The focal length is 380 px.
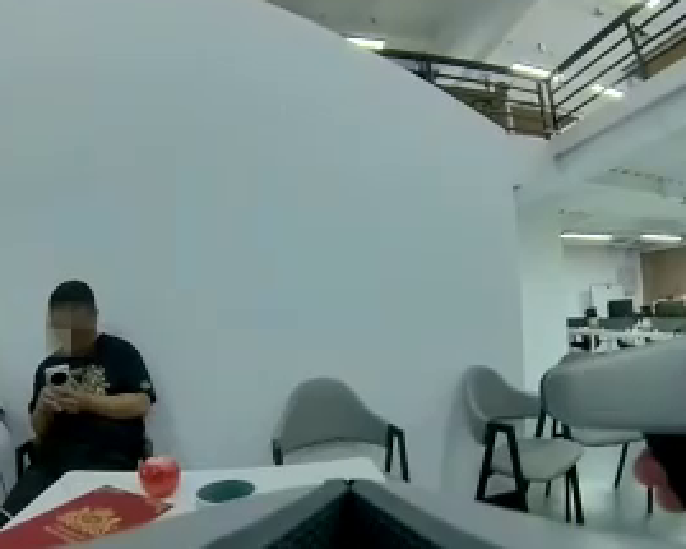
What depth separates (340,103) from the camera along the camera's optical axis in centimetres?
175.6

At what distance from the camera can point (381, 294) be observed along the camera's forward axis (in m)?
1.70

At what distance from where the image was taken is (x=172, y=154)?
158.5 cm

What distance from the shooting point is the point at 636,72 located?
113.08 inches

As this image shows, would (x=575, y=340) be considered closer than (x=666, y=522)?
No

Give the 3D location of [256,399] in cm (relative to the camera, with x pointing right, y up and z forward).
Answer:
(-36.5, -52.6, 154.8)

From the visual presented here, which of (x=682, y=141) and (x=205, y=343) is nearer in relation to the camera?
(x=205, y=343)

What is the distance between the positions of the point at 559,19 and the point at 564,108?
6.906 feet

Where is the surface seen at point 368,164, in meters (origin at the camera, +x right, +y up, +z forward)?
(0.118, 0.510, 1.749)

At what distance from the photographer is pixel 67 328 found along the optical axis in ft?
4.12

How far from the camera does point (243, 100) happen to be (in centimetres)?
167.0

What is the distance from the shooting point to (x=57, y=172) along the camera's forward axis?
4.843ft

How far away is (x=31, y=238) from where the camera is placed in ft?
4.68

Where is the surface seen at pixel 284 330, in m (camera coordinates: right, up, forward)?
(-0.248, -0.237, 1.601)

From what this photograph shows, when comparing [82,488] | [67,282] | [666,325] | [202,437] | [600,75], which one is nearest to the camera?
[82,488]

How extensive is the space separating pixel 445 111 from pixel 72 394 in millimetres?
2036

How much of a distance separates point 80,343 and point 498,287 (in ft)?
6.09

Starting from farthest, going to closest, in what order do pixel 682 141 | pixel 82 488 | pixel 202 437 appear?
pixel 682 141 → pixel 202 437 → pixel 82 488

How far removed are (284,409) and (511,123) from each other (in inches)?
151.57

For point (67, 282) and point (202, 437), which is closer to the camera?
point (67, 282)

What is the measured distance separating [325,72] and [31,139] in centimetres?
143.4

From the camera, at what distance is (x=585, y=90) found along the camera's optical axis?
13.515ft

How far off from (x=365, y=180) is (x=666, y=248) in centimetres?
718.2
